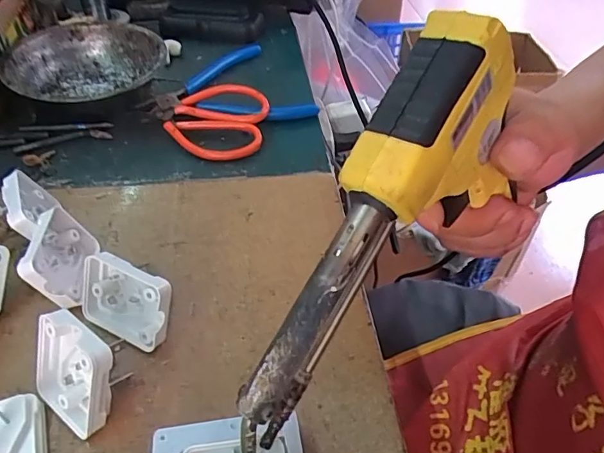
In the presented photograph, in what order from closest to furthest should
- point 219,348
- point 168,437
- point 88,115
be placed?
point 168,437
point 219,348
point 88,115

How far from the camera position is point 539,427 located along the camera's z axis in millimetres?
267

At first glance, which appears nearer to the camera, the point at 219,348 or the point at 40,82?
the point at 219,348

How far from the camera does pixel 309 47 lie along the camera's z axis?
626 mm

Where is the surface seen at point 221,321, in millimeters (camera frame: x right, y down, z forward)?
(-43, 51, 264)

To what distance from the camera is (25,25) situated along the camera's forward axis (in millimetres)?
441

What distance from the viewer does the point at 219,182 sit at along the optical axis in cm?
35.0

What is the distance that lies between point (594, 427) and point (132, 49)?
1.457 feet

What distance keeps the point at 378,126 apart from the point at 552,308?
0.278 meters

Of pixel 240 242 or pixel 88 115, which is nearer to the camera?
pixel 240 242

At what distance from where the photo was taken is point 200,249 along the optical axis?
30.1 cm

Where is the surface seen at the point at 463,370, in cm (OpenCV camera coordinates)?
(11.8, 10.6, 35.9)

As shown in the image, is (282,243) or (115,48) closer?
(282,243)

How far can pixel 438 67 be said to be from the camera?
175mm

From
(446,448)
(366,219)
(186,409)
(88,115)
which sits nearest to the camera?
(366,219)

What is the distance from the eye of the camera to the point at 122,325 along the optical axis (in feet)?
0.844

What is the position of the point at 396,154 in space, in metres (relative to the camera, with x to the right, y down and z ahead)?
(0.033, -0.025, 0.169)

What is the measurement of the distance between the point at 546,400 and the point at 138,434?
0.218 metres

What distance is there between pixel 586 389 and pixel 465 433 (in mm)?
105

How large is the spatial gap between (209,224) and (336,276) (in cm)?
16.3

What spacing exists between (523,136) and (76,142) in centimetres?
32.2

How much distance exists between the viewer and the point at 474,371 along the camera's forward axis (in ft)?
1.162

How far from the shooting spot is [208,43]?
513 millimetres
